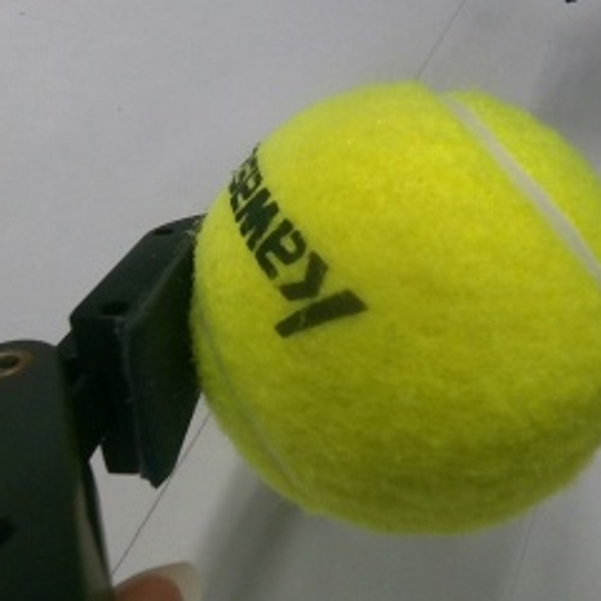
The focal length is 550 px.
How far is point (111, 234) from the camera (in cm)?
16.4
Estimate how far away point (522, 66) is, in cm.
23.1
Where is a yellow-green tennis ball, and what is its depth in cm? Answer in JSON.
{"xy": [416, 309], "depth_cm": 5.0}
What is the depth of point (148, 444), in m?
0.077
